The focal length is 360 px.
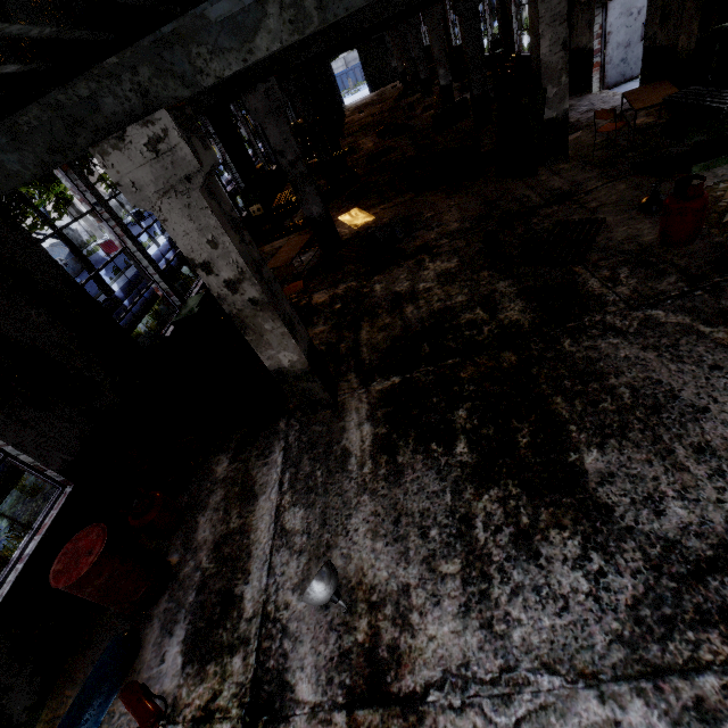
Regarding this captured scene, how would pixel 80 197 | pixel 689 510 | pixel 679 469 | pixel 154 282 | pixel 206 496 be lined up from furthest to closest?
pixel 154 282 → pixel 80 197 → pixel 206 496 → pixel 679 469 → pixel 689 510

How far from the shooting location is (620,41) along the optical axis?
35.7 feet

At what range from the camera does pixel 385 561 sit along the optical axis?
12.0 ft

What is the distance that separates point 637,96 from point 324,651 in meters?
11.6

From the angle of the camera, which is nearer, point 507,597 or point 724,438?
point 507,597

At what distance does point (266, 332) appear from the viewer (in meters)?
4.57

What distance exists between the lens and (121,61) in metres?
2.82

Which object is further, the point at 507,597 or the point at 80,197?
the point at 80,197

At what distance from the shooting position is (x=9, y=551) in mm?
5578

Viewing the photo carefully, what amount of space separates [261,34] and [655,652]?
5415mm

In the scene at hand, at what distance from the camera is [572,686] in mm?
2574

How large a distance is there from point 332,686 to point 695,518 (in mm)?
3332

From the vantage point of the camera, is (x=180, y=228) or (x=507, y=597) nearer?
(x=507, y=597)

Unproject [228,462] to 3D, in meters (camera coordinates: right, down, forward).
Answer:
(-2.06, 1.49, 5.51)

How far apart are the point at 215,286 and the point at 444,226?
6250mm

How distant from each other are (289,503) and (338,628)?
5.10 ft

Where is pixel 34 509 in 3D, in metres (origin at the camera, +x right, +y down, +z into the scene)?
(-5.99, 2.64, 6.62)

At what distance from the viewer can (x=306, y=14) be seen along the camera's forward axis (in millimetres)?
2789

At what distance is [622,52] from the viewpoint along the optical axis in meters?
11.1

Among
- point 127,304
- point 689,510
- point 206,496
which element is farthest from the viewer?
point 127,304

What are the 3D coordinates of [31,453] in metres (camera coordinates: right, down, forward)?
(-4.02, 1.08, 4.40)

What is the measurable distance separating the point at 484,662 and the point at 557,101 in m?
10.3

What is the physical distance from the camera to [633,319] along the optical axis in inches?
185
